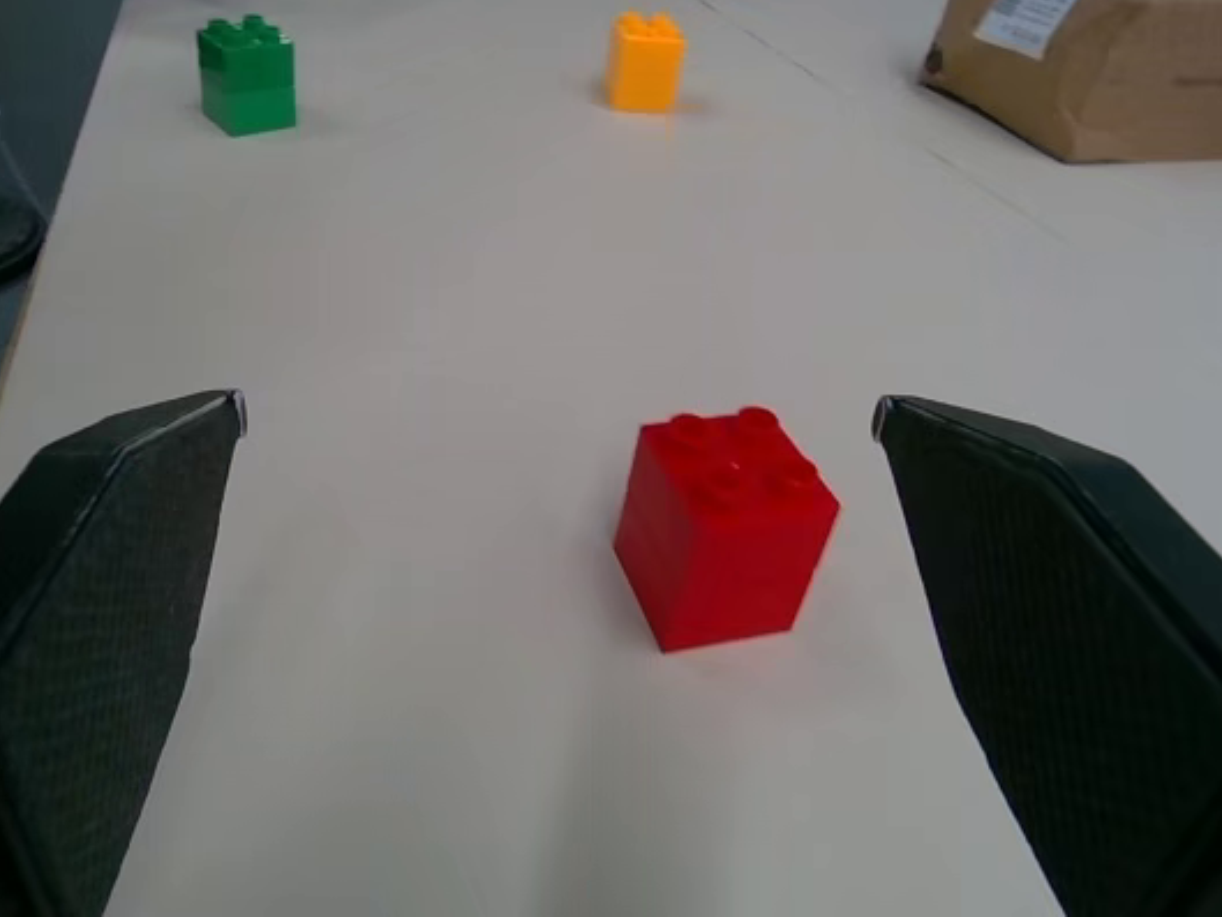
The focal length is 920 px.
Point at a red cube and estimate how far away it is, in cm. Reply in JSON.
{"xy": [724, 525], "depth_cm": 17.0}
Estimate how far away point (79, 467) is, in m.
0.07
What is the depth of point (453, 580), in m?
0.20
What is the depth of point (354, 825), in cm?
15.0
